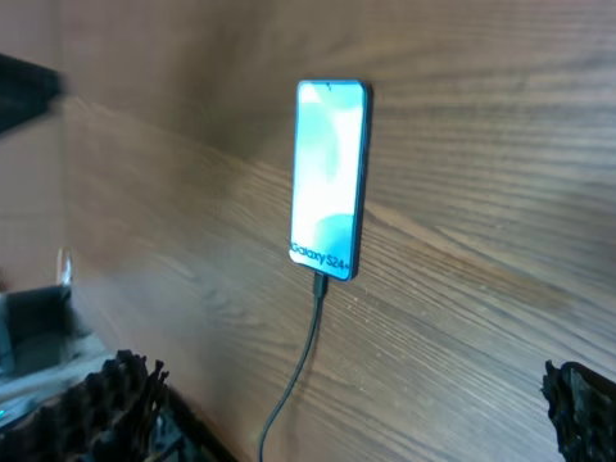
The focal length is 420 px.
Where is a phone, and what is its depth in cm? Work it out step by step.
Location: (333, 100)
Edges: (325, 274), (334, 79)
Size in pixels = sqrt((334 - 325)^2 + (274 - 79)^2) = 195 px
Physical size: about 15.9 cm
Depth = focal length * physical size / size in pixels = 420 * 15.9 / 195 = 34.2 cm
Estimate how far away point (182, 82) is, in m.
0.48
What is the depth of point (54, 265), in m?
0.81
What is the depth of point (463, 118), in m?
0.27
